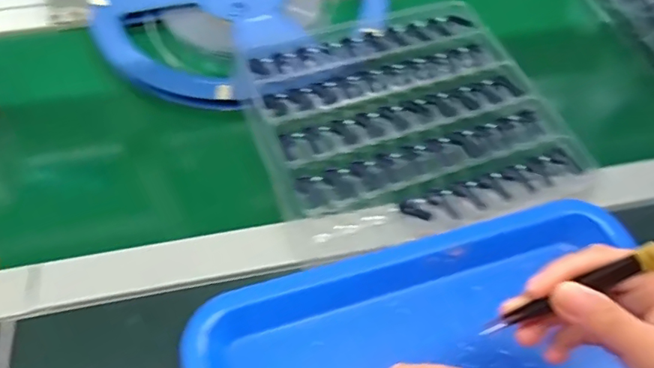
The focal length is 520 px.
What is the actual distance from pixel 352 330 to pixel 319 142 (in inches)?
6.36

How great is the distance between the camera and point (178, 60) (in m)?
0.536

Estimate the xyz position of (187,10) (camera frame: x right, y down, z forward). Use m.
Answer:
(-0.153, -0.191, 0.569)

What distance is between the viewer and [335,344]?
37.4 centimetres

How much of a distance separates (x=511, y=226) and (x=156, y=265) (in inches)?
10.93

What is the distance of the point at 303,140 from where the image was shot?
448 millimetres

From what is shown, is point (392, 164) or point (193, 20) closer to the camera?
point (392, 164)

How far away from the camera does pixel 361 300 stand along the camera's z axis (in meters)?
0.379

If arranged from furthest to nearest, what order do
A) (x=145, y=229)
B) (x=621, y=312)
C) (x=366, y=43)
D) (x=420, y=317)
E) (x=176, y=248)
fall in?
1. (x=145, y=229)
2. (x=366, y=43)
3. (x=176, y=248)
4. (x=420, y=317)
5. (x=621, y=312)

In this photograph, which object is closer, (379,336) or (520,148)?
(379,336)

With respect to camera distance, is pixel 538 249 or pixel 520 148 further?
pixel 520 148

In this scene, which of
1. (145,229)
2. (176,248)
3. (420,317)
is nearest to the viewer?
(420,317)

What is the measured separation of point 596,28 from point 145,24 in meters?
0.528

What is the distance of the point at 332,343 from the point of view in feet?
1.226

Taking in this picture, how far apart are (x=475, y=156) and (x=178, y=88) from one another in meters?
0.285

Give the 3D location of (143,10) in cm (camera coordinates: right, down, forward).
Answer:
(-20.0, -19.0, 56.6)

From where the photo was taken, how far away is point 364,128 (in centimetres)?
45.9

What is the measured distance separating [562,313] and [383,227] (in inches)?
6.83

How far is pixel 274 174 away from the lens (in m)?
0.437

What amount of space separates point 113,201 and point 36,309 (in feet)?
1.991

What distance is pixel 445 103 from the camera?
0.480 meters

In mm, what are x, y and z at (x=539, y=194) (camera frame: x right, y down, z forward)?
(173, 8, 420)

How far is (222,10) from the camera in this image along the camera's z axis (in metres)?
0.562
